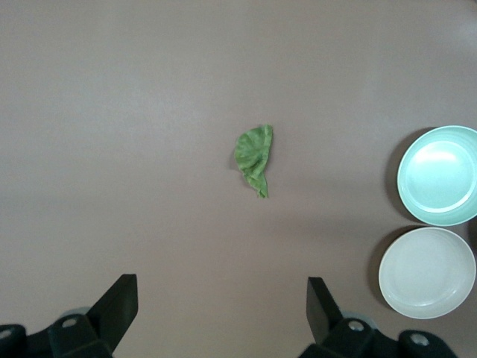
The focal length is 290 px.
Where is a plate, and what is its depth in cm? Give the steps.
Location: (428, 266)
Endpoints: (427, 227), (427, 318)
Apparent size = 318 - 227 = 91 px
True size ~ 19.4 cm
Distance from the camera = focal length * true size / apparent size = 290 * 19.4 / 91 = 61.8 cm
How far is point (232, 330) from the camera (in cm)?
63.3
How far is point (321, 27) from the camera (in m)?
0.554
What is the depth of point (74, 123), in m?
0.580
